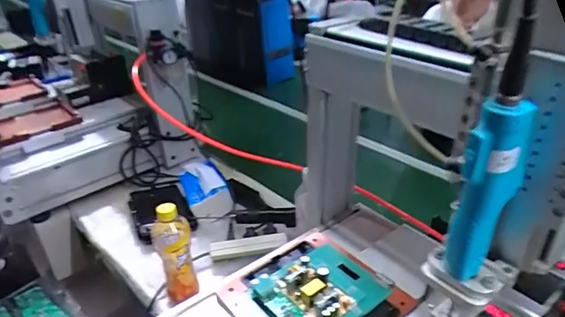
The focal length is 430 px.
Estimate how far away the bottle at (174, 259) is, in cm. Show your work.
Edge pixels: (163, 203), (187, 299)
Physical span parallel to the image plane ≈ 18.6 cm
Span in the image = sqrt((187 - 163)^2 + (299 - 203)^2) = 99 px
Depth = focal length * physical span / span in the image = 430 * 18.6 / 99 = 80.8 cm
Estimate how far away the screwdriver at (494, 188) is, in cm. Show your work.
Edge pixels: (501, 104), (463, 281)
Physical span parallel to the image plane ≈ 14.7 cm
Span in the image = sqrt((501 - 463)^2 + (281 - 104)^2) = 181 px
Depth = focal length * physical span / span in the image = 430 * 14.7 / 181 = 34.9 cm
